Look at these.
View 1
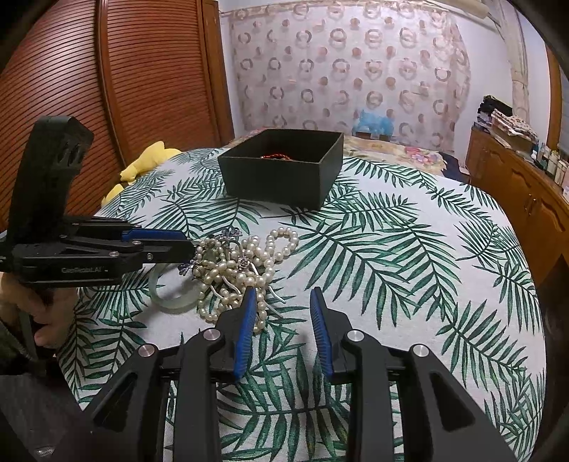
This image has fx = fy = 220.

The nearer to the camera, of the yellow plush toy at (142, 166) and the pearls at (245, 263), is the pearls.
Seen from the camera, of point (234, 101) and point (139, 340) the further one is point (234, 101).
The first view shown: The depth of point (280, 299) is 0.161 m.
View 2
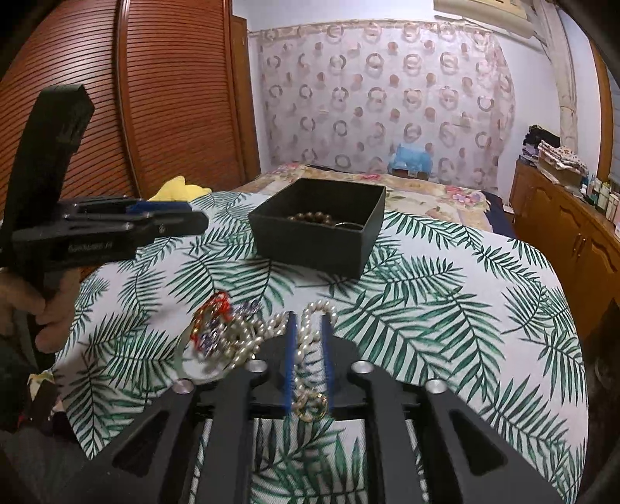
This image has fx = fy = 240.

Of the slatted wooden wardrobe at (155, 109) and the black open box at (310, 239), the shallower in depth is the black open box.
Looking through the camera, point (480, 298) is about 0.198 m away.
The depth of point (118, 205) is 0.150 m.
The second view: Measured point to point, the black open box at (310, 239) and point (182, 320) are 0.154 m apart.
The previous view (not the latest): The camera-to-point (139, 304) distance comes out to 0.164 m.
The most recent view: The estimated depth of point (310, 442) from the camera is 0.121 m.
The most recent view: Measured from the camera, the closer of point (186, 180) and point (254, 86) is point (186, 180).
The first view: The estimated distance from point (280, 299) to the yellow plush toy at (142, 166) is 0.750 m.
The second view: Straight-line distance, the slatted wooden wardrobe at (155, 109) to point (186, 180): 0.410 m.
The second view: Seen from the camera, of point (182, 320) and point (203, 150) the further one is point (203, 150).
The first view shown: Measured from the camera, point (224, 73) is 1.805 m away.
